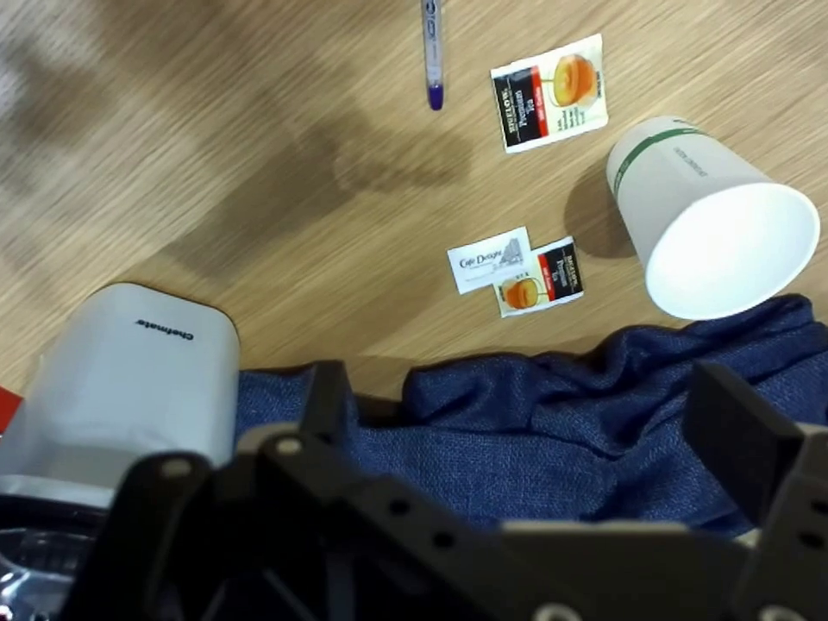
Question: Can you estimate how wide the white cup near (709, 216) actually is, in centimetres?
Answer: 12.1 cm

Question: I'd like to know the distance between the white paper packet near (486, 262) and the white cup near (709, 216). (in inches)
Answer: 6.4 in

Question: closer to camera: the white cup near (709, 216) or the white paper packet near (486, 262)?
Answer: the white cup

